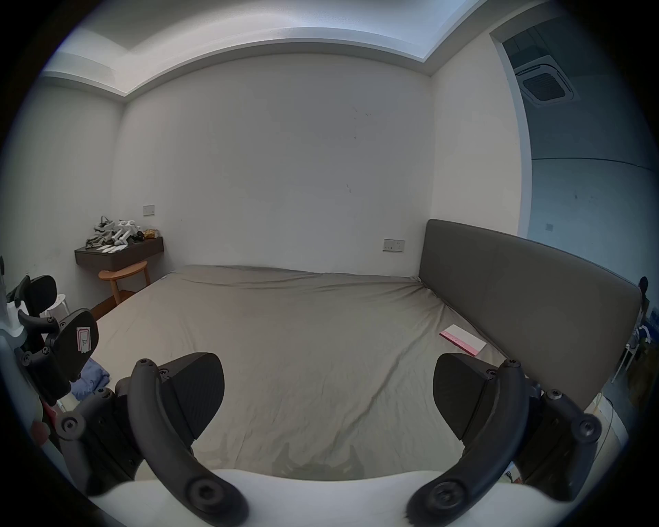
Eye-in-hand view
In this image, the depth of the spot at pixel 220,165 is roughly 121 centimetres.
Looking at the spot at pixel 233,330 and the spot at pixel 404,113, what sits nearer the lens is the spot at pixel 233,330.
The spot at pixel 401,101 has a depth from the camera of 113 centimetres.
The spot at pixel 368,181 lies at roughly 132 centimetres from the camera.
Looking through the camera, the spot at pixel 408,238 is about 146 centimetres away.
